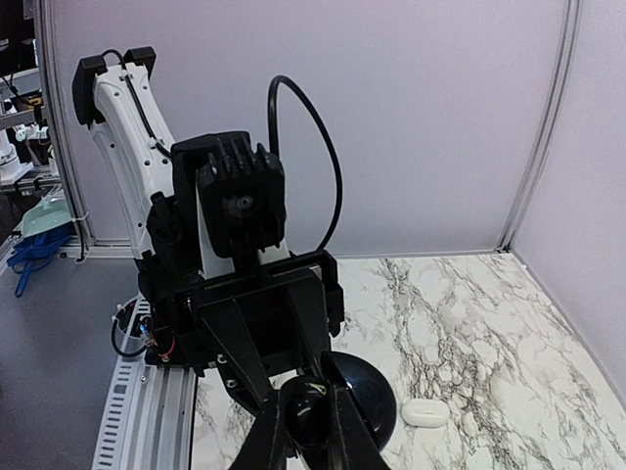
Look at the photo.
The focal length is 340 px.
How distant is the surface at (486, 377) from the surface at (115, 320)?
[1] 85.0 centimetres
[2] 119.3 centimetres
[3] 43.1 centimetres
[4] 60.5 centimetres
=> [4]
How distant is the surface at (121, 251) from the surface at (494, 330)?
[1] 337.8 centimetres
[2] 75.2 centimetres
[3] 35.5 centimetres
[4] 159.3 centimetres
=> [2]
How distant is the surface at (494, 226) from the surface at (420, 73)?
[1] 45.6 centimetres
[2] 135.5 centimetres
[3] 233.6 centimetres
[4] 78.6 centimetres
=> [1]
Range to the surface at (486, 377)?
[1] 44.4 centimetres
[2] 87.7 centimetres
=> [1]
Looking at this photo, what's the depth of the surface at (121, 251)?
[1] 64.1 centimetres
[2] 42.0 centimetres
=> [1]
